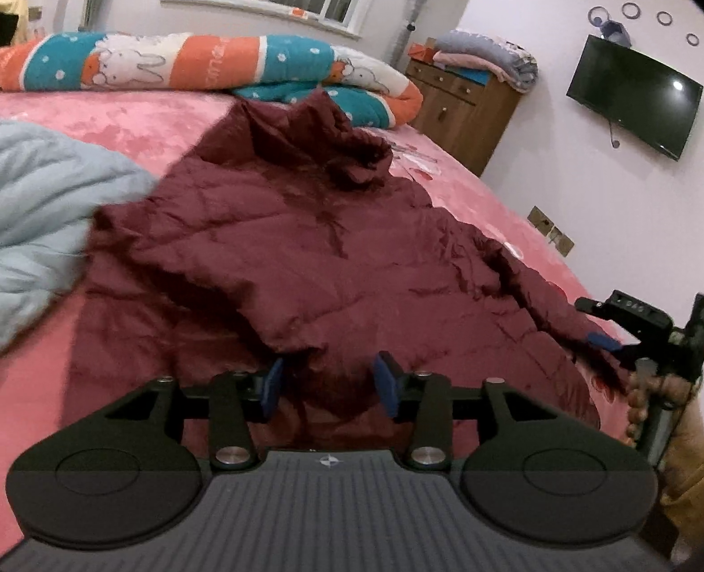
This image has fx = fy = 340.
<question>Which one is deeper in the image, the spot at pixel 352,28 or the spot at pixel 169,510?</question>
<answer>spot at pixel 352,28</answer>
<question>Which is farther from the spot the photo was taken from, the spot at pixel 592,212 or the spot at pixel 416,72?</question>
<answer>spot at pixel 416,72</answer>
<question>i need the depth for the spot at pixel 489,154
Use centimetres.</question>
<answer>164</answer>
<question>How much distance separates the camera from the spot at pixel 481,178? Use centimetres.</question>
<answer>173</answer>
<question>From this vantage point, how far off is the spot at pixel 373,1? Use centimetres.</question>
<answer>162</answer>
<question>For the log: distance between the spot at pixel 352,28 and the spot at pixel 169,510? Use centimetres.</question>
<answer>247</answer>
